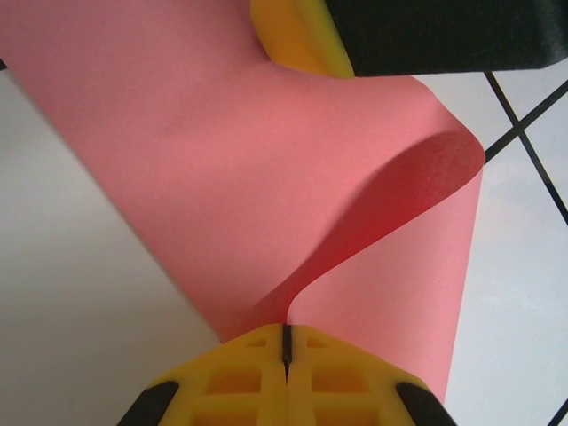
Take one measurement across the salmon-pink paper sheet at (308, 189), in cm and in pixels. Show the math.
Actual span ≈ 13.2 cm
Edges: (53, 123), (471, 232)
Span in the image = √((471 − 53)² + (232 − 123)²) = 432 px
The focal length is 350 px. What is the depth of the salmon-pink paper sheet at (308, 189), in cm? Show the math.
Depth = focal length × actual span / span in the image = 350 × 13.2 / 432 = 10.7 cm
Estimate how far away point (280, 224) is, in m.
0.100
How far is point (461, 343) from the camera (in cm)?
12.3
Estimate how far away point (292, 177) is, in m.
0.102
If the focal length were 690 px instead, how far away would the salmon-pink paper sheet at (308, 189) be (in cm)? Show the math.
Depth = focal length × actual span / span in the image = 690 × 13.2 / 432 = 21.1 cm
